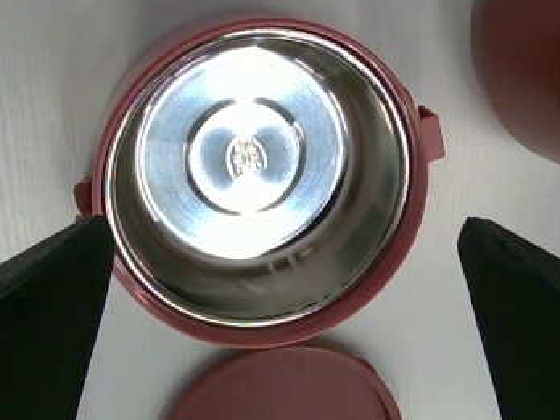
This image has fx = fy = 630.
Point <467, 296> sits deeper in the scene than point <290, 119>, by seven centimetres.
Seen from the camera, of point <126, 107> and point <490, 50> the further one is point <490, 50>.
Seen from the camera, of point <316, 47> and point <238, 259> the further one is point <238, 259>.
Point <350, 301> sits thirty centimetres from the camera.
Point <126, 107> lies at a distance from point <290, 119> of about ten centimetres.
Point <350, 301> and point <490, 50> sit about fourteen centimetres from each other.
